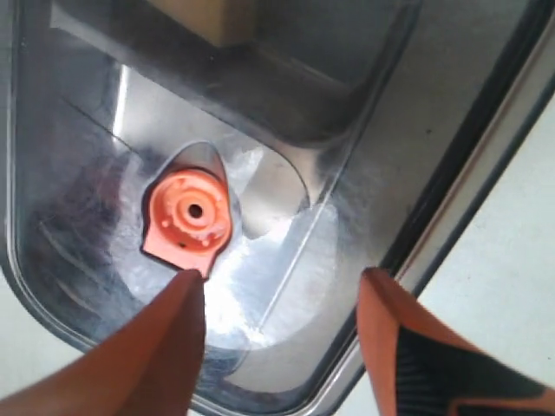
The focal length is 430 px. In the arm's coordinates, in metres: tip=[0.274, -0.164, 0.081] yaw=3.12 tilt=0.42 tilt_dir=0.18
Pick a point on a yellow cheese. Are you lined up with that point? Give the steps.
Yellow cheese: at (224, 22)
Going straight down, the gripper lands at: (360, 180)
Gap right in the image ≈ -0.064 m
Gap up in the image ≈ 0.066 m
Image right, in the arm's axes = (cos(yaw), sin(yaw)) = (cos(3.12), sin(3.12)) = (-1.000, 0.022)
Image up, in the arm's axes = (-sin(yaw), cos(yaw)) = (-0.022, -1.000)
Move = gap right × image right + gap up × image up = -0.064 × (-1.000, 0.022) + 0.066 × (-0.022, -1.000) = (0.063, -0.067) m
New position = tip + move = (0.274, -0.164) + (0.063, -0.067) = (0.337, -0.231) m
Length of the move = √(0.063² + (-0.067)²) = 0.092 m
Lined up (within 0.02 m)? 0.092 ≥ 0.02, so no
